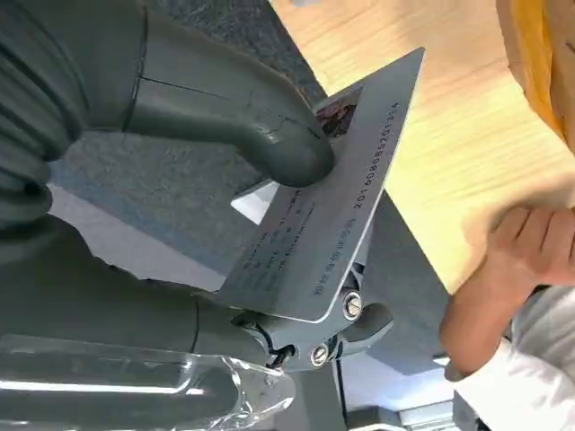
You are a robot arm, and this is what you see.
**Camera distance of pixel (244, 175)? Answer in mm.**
approximately 1500 millimeters

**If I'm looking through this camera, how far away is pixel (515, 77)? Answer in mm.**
approximately 259 millimeters

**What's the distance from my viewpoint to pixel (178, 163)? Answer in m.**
approximately 1.440 meters

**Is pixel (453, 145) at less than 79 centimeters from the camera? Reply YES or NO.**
YES

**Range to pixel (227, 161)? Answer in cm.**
approximately 143.1 centimeters

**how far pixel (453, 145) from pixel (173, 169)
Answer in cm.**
approximately 127.9 centimeters

